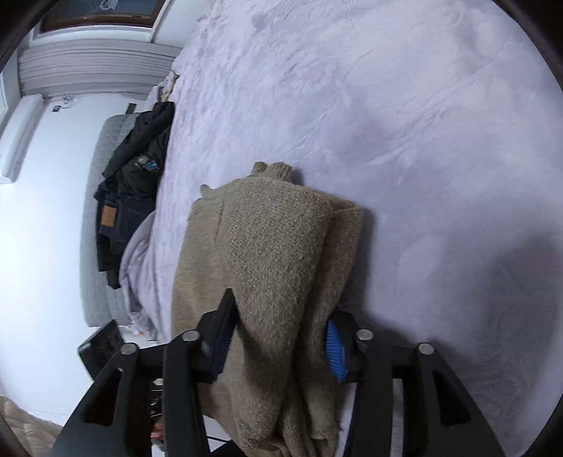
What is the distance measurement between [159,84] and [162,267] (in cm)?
120.7

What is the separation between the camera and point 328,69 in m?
0.112

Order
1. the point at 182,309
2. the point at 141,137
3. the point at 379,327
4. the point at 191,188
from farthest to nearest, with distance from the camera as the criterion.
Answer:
the point at 141,137 → the point at 191,188 → the point at 182,309 → the point at 379,327

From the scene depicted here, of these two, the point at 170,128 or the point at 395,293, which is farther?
the point at 170,128

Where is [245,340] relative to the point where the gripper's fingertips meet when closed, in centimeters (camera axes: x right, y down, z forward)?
(-1.6, 1.1, -3.4)

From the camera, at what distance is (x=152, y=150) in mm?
607

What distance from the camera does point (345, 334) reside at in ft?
0.250

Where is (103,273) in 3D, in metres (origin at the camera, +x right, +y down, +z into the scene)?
(-1.057, 0.198, 0.988)

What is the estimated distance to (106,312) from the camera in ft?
3.162

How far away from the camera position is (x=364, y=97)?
0.312ft

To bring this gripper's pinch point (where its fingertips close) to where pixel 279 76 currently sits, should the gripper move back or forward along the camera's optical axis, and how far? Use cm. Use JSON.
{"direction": "forward", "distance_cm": 2.6}

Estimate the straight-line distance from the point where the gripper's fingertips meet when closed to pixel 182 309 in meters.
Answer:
0.113

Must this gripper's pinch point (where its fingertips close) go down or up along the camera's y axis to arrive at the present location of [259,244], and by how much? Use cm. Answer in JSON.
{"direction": "up", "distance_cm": 3.5}

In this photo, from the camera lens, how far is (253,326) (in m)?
0.091

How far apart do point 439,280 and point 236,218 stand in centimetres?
10.3

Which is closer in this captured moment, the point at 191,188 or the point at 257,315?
the point at 257,315

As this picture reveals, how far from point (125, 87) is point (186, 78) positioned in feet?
5.141

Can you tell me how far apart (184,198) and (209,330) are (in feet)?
1.279

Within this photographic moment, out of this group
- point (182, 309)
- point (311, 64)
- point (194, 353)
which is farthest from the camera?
point (182, 309)

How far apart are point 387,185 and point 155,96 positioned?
4.678 feet

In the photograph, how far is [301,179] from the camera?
0.453 ft

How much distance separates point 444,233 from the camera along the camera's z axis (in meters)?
0.068

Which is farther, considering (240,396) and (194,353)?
(240,396)

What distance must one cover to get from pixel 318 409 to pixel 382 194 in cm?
11.7

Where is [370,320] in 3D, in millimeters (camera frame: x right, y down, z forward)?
(45, 39, 94)

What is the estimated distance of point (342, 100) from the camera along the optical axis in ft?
0.352

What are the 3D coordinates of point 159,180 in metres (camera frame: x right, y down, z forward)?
(-0.455, -0.233, 0.723)
